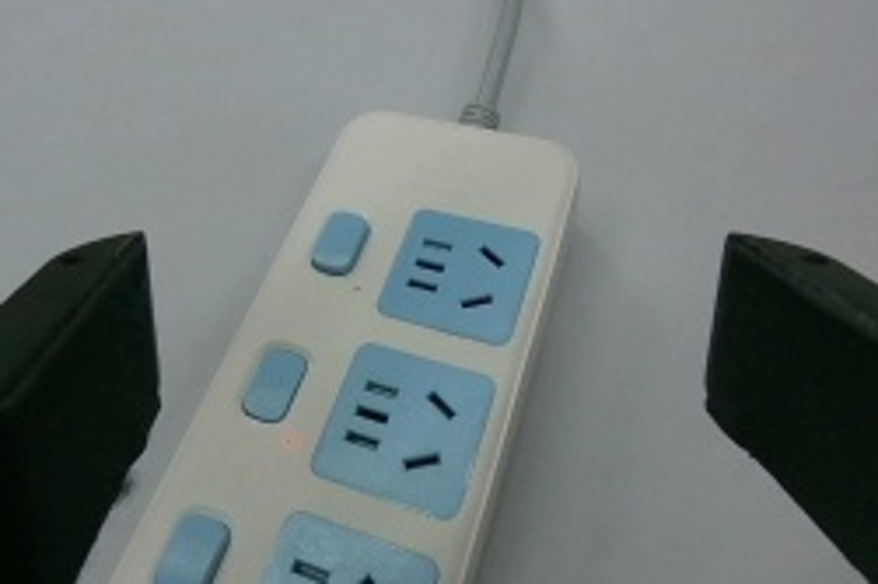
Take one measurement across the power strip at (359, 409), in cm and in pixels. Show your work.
Physical span: about 7.1 cm
Endpoints: (230, 351), (498, 471)
Span in pixels = sqrt((498 - 230)^2 + (471 - 351)^2) = 294 px
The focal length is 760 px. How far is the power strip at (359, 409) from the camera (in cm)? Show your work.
Depth = focal length * physical span / span in pixels = 760 * 7.1 / 294 = 18.4 cm
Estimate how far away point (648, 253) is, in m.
0.226
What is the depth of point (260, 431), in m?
0.177
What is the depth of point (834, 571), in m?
0.171
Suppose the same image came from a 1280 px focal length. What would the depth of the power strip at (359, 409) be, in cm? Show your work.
Depth = focal length * physical span / span in pixels = 1280 * 7.1 / 294 = 30.9 cm
